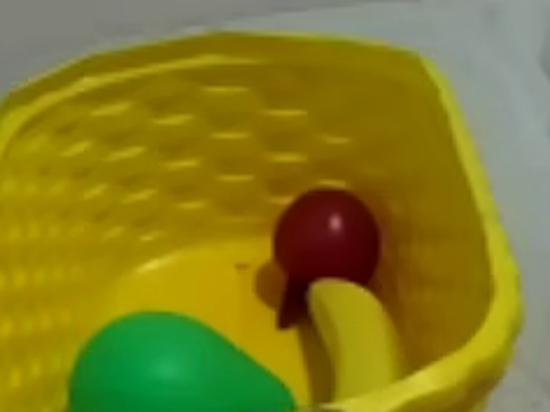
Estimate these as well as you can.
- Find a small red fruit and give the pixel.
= (327, 233)
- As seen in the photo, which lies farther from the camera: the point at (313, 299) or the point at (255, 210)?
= point at (255, 210)
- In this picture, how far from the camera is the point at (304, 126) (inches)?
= 16.2
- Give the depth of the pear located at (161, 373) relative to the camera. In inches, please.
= 11.9
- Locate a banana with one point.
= (355, 338)
